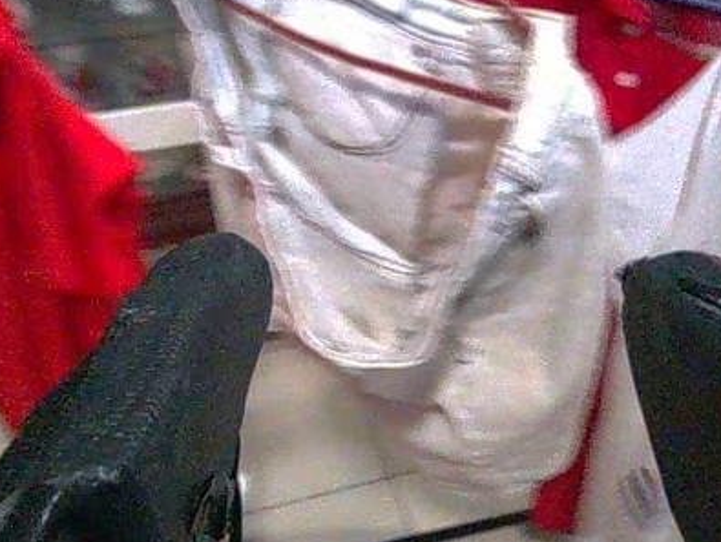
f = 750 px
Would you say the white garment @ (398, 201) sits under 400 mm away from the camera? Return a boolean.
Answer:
false
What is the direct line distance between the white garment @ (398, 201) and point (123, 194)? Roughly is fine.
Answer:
roughly 224 mm
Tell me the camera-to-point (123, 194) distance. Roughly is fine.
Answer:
roughly 396 mm
